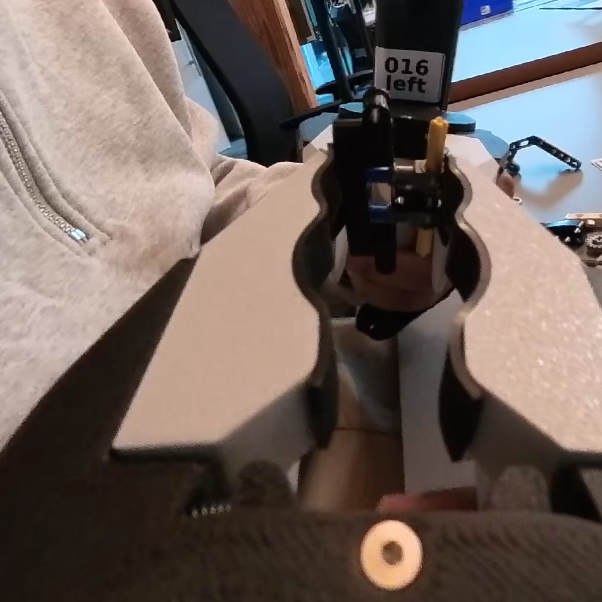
**Question:** how far away is the yellow axle at x=437, y=141 from the camera in this shot
**Answer:** 12.8 centimetres

**Question:** Could you tell me how far apart pixel x=407, y=413 and the yellow axle at x=437, y=141 really are?
**Answer:** 16.2 centimetres

**Question:** From where the camera stands, is the black beam at x=365, y=187 or pixel x=407, y=413 closer?
**Answer:** the black beam at x=365, y=187

**Question:** At what distance from the camera does pixel x=592, y=143 appear?
**Answer:** 45.0 centimetres

